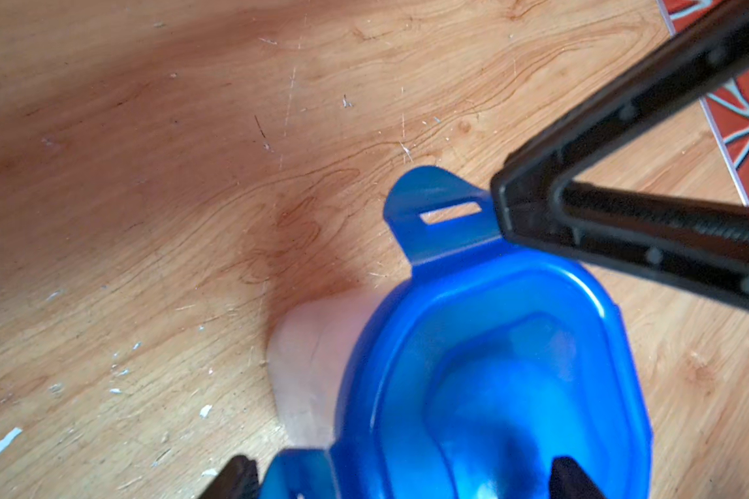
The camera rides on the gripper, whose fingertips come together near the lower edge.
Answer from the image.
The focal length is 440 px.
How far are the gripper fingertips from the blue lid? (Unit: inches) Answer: 0.3
